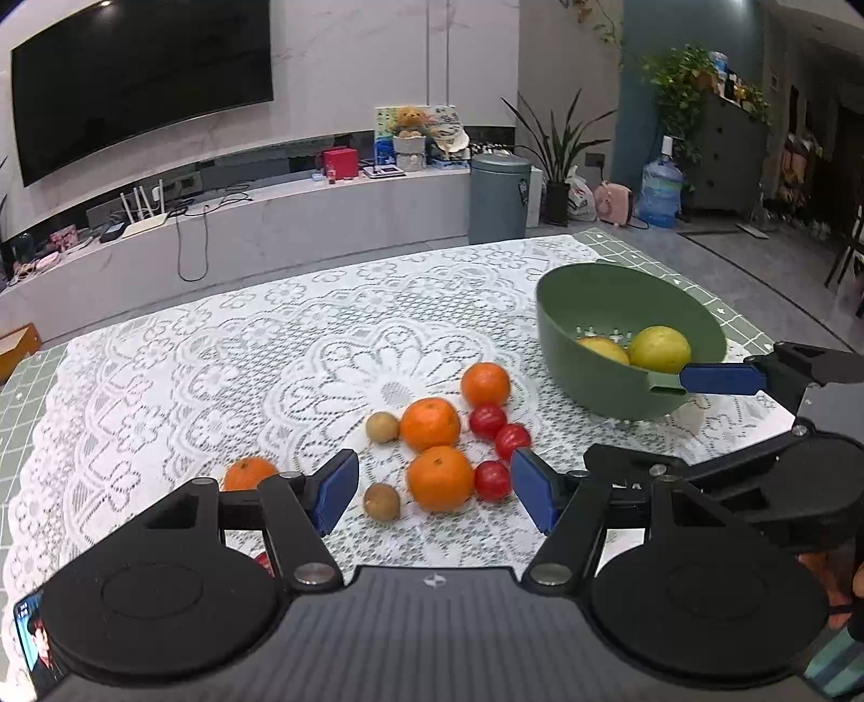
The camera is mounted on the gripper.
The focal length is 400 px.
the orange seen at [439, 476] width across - 4.3 centimetres
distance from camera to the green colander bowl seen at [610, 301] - 42.7 centimetres
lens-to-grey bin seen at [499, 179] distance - 145.2 centimetres
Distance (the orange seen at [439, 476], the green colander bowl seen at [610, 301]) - 29.9 centimetres
